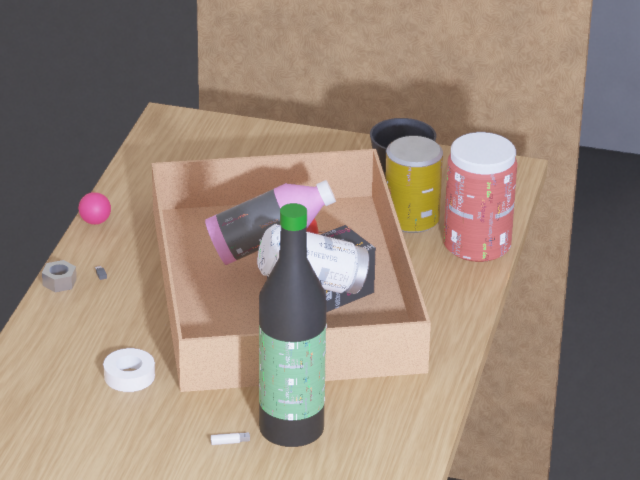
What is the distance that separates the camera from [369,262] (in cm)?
278.5

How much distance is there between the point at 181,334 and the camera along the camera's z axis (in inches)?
103.00

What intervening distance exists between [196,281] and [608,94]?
1.99 m

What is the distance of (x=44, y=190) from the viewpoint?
4.55 m

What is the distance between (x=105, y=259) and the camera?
287.7 cm

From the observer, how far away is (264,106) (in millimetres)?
3495

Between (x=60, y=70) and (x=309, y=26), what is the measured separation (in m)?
1.67

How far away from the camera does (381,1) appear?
334.1cm

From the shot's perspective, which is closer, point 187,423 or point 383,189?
point 187,423

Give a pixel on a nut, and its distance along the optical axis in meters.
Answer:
(59, 276), 2.808 meters

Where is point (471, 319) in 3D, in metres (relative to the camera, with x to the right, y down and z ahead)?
(0.189, 0.099, 2.778)

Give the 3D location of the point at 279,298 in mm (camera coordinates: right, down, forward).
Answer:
(-45, 65, 2460)

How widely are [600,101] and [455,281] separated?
6.169ft

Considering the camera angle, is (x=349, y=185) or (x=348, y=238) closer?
(x=348, y=238)

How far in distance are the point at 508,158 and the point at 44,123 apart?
2130 millimetres

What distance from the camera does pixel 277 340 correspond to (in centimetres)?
248.3

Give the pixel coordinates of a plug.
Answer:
(229, 438)

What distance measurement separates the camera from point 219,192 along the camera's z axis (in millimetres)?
2970

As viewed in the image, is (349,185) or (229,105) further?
(229,105)
